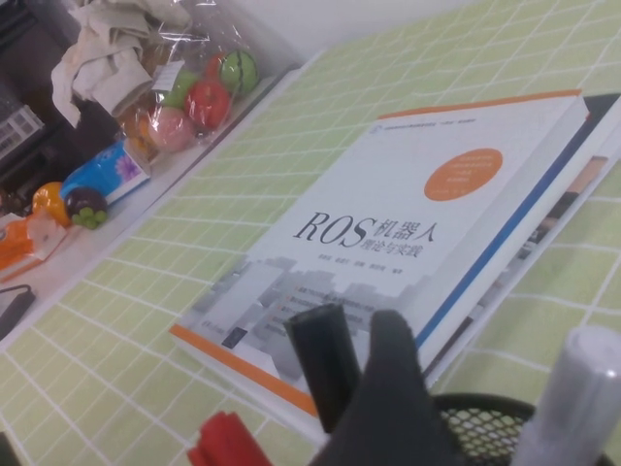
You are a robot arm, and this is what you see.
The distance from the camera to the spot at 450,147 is 40.9 cm.
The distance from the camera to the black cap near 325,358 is 15.3 cm.
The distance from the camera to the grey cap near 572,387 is 11.2 cm.
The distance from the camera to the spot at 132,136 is 113.5 cm.
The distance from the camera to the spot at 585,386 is 11.0 cm.
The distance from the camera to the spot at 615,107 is 37.3 cm.
